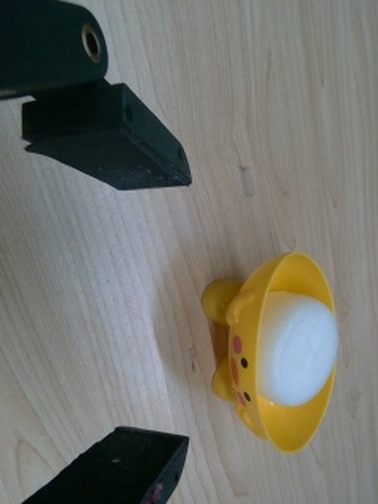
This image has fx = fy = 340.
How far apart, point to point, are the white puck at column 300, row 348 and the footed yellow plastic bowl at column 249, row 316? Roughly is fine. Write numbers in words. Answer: three centimetres
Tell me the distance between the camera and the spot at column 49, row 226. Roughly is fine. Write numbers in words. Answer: seventeen centimetres
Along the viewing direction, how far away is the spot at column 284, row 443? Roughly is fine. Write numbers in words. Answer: twenty-one centimetres
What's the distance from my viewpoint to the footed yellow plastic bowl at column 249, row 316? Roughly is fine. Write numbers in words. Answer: eighteen centimetres
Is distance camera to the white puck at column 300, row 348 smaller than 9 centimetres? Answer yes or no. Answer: no
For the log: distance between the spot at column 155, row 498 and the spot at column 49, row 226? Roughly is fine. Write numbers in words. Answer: thirteen centimetres
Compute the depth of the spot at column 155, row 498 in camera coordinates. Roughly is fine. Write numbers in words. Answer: seven centimetres
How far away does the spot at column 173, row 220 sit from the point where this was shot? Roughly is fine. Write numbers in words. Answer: twenty-one centimetres
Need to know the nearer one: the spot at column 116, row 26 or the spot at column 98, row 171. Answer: the spot at column 98, row 171
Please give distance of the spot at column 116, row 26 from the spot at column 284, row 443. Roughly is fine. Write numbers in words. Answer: twenty-five centimetres
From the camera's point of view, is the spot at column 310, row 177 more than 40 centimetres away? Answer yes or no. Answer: no
